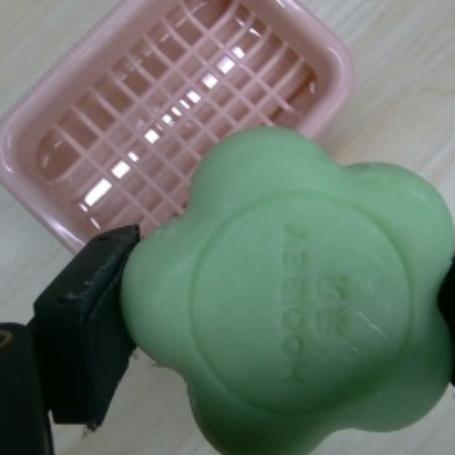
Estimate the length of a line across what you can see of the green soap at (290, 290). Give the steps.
Physical size ≈ 5.9 cm
Endpoints: (122, 290), (438, 290)
Size in pixels = 438 − 122 = 316 px
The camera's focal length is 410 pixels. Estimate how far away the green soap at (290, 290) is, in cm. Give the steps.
Depth = focal length × physical size ÷ size in pixels = 410 × 5.9 ÷ 316 = 7.7 cm
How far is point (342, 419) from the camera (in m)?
0.075
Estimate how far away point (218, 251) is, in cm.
7.0
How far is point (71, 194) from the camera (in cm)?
15.9
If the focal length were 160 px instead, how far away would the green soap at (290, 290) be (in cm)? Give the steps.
Depth = focal length × physical size ÷ size in pixels = 160 × 5.9 ÷ 316 = 3.0 cm
